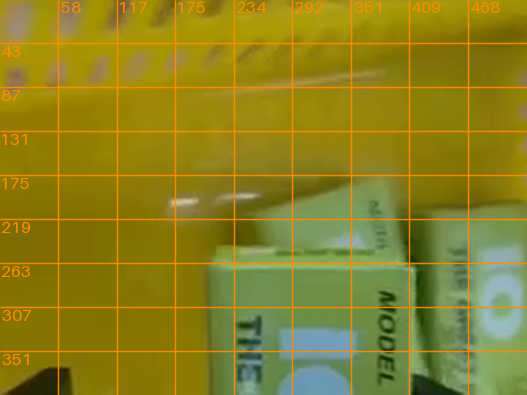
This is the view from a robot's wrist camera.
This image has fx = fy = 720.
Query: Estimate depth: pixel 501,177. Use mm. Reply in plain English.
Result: Along the camera's viewing axis, pixel 501,177 is 200 millimeters out.
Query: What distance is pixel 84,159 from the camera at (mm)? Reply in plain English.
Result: Pixel 84,159 appears at a camera distance of 160 millimeters.
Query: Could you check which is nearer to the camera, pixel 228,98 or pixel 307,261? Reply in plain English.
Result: Between pixel 228,98 and pixel 307,261, the one that comes first in depth is pixel 307,261.
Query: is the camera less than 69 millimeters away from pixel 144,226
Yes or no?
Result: no
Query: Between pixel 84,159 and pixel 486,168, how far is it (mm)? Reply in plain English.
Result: Measured in 3D, the distance from pixel 486,168 to pixel 84,159 is 105 millimeters.
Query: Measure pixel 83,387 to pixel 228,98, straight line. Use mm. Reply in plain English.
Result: Straight-line distance, pixel 83,387 to pixel 228,98: 76 millimeters.
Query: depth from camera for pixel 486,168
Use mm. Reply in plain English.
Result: The distance from the camera to pixel 486,168 comes out to 198 millimeters.
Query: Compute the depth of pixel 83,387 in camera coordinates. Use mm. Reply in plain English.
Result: Along the camera's viewing axis, pixel 83,387 is 160 millimeters out.
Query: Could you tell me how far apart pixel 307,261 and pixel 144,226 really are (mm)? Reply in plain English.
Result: A string stretched from pixel 307,261 to pixel 144,226 would measure 77 millimeters.
